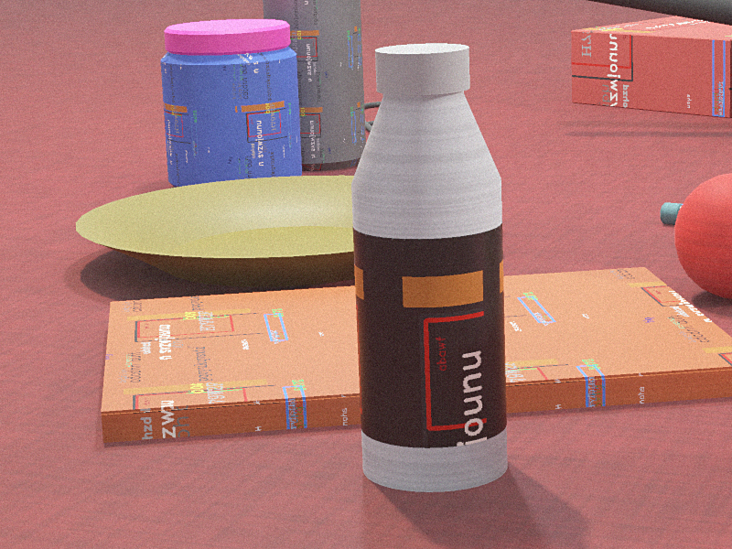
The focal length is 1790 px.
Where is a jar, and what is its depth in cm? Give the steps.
Pixel: (230, 102)
Endpoints: (164, 105), (297, 97)
Span in the image = √((297 - 164)² + (105 - 97)²) = 133 px
Actual span ≈ 8.3 cm
Distance = focal length × actual span / span in the image = 1790 × 8.3 / 133 = 111.7 cm
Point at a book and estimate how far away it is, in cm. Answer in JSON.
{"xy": [316, 361], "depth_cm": 69.4}
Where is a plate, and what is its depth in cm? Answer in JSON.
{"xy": [236, 231], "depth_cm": 98.2}
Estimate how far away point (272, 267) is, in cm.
83.9
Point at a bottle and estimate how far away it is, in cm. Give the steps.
Pixel: (429, 280)
Endpoints: (422, 44), (435, 492)
Span in the image = √((435 - 422)² + (492 - 44)²) = 448 px
Actual span ≈ 14.4 cm
Distance = focal length × actual span / span in the image = 1790 × 14.4 / 448 = 57.5 cm
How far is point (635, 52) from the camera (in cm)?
139.7
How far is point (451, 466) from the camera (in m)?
0.578
